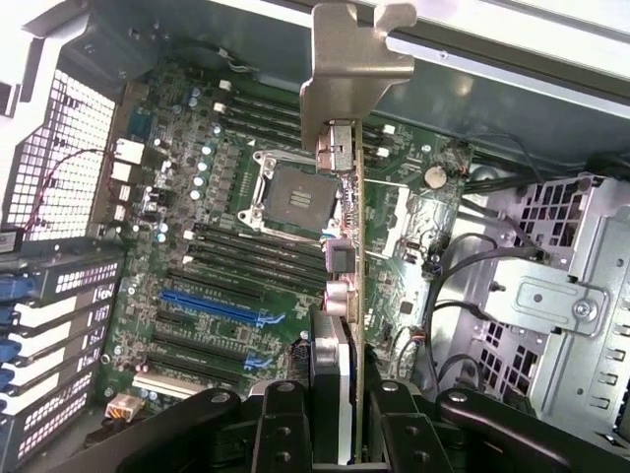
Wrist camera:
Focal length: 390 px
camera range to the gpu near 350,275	14cm
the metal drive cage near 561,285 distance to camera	28cm
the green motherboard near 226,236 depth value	35cm
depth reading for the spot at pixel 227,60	31cm
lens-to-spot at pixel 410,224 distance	35cm
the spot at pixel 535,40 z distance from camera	36cm
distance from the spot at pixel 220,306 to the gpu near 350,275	24cm
